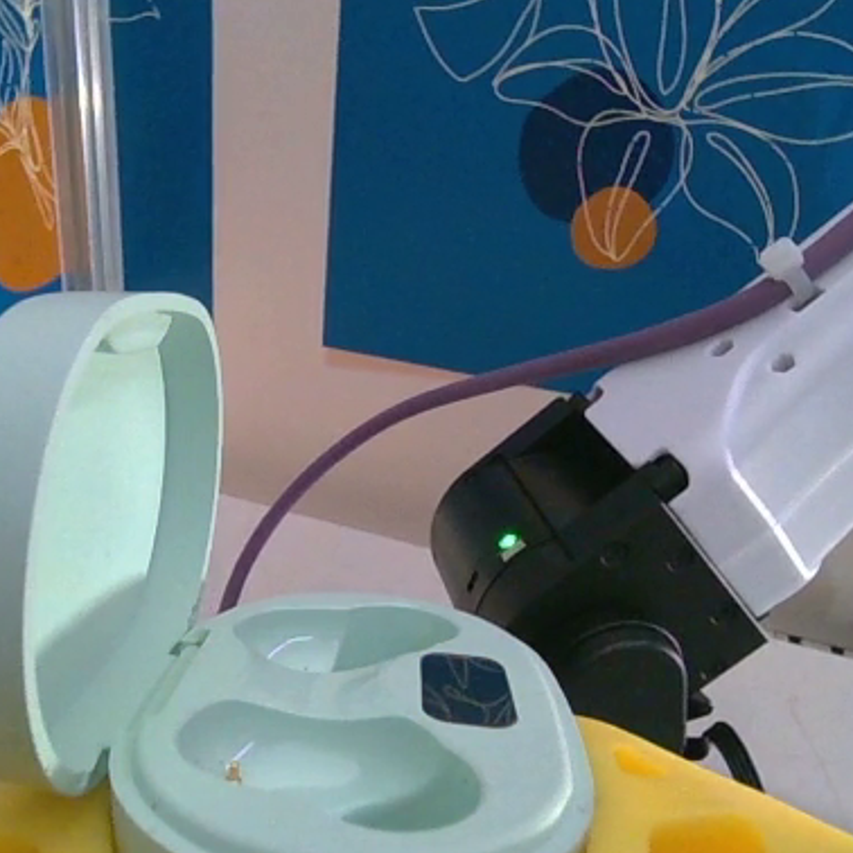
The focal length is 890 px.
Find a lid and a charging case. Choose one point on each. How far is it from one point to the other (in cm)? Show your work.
Lid: at (73, 486), depth ≈ 8.2 cm
Charging case: at (348, 779), depth ≈ 7.2 cm
Gap in the image plane ≈ 3.5 cm
Depth gap = 8.2 - 7.2 = 1.0 cm
Total distance = √(gap in the image plane² + depth gap²) = √(3.5² + 1.0²) = 3.6 cm
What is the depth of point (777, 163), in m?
0.598
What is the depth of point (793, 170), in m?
0.596
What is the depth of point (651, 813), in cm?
7.0
